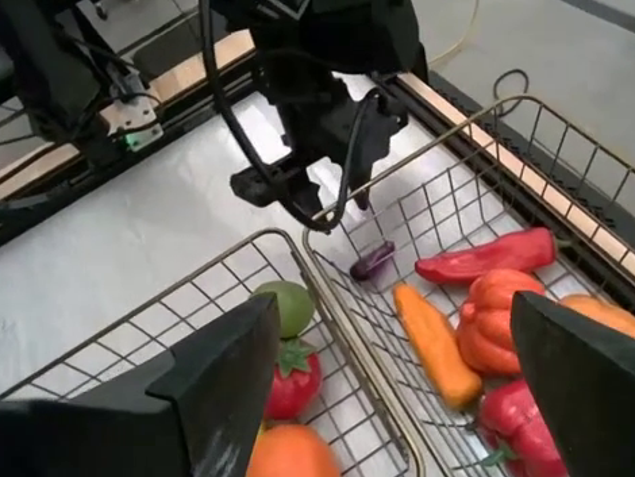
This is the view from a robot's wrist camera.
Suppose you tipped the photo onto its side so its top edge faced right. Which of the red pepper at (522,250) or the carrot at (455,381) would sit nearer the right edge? The red pepper.
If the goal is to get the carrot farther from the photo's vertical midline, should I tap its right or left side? Left.
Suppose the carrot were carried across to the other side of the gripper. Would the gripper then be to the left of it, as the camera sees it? No.
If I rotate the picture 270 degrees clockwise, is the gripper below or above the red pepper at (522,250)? Below.
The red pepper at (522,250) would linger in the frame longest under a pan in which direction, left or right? Right.
